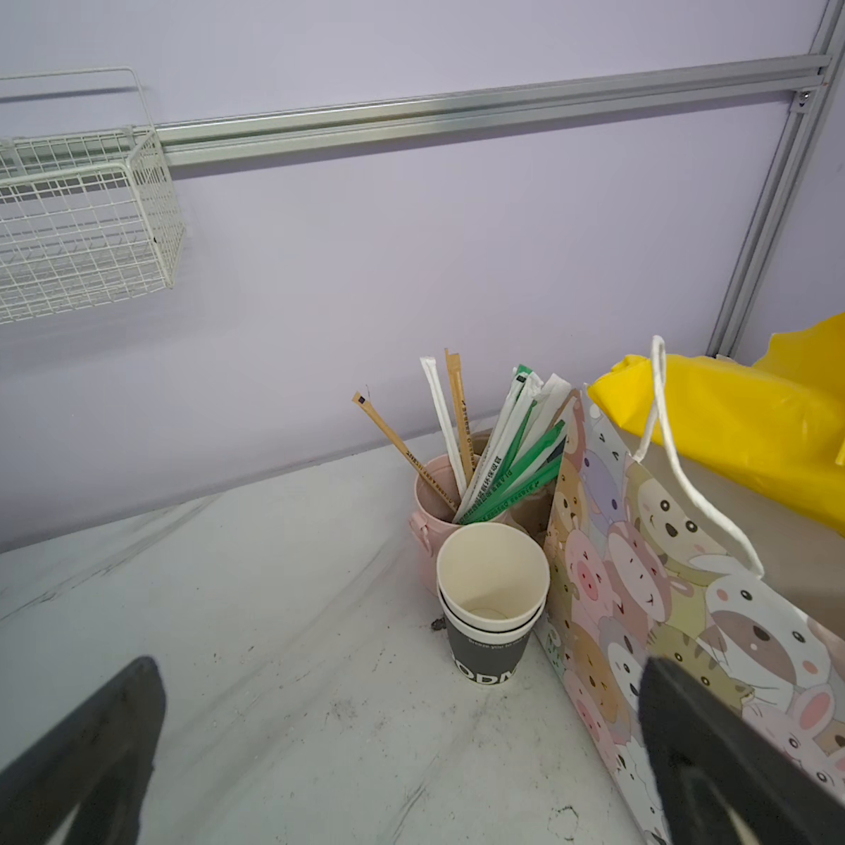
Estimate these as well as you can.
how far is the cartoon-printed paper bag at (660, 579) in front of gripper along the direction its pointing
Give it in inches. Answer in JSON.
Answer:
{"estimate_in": 5.3}
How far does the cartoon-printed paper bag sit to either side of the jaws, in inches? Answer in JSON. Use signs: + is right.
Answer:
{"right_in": 5.7}
